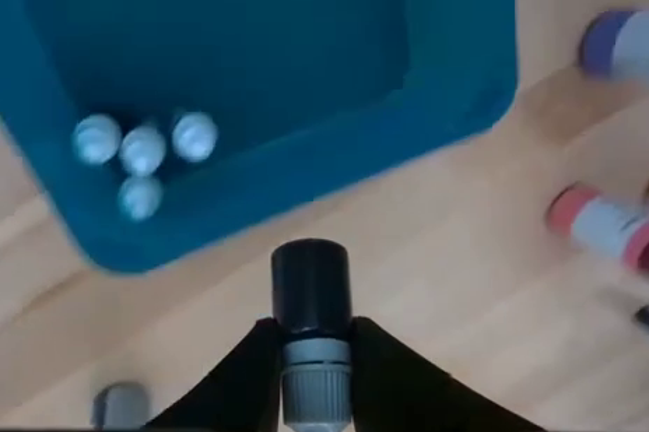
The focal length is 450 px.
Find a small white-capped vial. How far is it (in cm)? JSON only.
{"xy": [95, 133], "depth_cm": 17.5}
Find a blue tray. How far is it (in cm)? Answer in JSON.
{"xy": [341, 84], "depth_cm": 23.2}
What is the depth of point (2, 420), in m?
0.28
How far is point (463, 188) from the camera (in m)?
0.28
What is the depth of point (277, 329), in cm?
9.5
